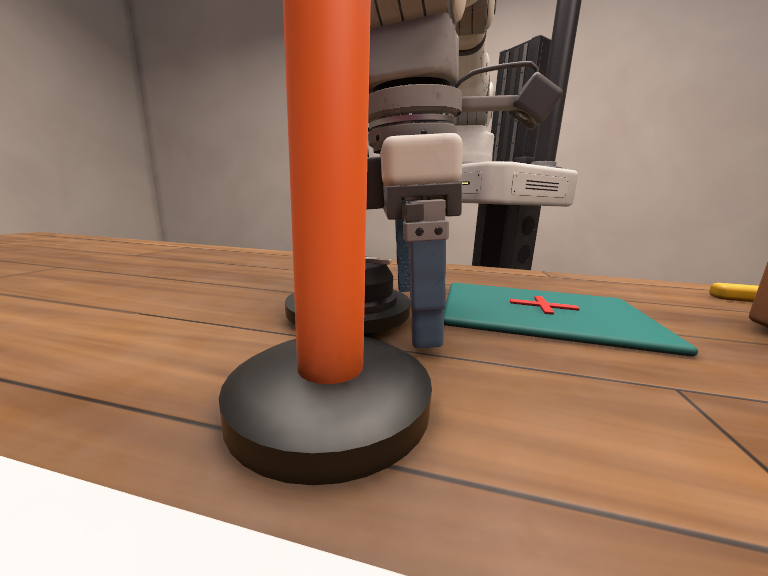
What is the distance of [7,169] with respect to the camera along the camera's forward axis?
58.89 inches

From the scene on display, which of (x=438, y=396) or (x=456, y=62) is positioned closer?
(x=438, y=396)

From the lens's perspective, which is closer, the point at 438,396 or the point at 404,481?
the point at 404,481

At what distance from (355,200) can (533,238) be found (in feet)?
3.33

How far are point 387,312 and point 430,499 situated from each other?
5.95 inches

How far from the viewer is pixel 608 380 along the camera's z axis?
0.20 metres

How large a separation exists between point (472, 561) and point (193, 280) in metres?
0.39

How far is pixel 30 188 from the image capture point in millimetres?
1581

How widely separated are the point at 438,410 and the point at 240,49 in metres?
2.36

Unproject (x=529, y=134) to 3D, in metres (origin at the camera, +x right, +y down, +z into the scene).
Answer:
(0.410, -0.433, 0.912)

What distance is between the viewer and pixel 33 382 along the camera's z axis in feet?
0.56

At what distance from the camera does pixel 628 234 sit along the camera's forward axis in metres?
1.62

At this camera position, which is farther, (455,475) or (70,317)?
(70,317)

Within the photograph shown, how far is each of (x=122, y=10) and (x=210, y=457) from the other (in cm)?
286.9

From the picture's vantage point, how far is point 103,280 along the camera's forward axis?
368 millimetres

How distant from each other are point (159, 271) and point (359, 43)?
0.42 m

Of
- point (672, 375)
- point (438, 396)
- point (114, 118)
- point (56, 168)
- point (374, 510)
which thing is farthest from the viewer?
point (114, 118)

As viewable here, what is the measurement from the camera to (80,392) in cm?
16.5

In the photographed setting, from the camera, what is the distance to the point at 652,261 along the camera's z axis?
1624mm

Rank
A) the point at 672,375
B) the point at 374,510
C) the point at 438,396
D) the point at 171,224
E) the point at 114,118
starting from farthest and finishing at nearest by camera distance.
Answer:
the point at 171,224
the point at 114,118
the point at 672,375
the point at 438,396
the point at 374,510

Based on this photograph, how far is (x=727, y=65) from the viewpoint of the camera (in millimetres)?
1378

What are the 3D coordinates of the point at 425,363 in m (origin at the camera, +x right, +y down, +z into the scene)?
(0.027, 0.048, 0.207)

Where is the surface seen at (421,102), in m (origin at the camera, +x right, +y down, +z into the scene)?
(0.023, -0.114, 0.199)
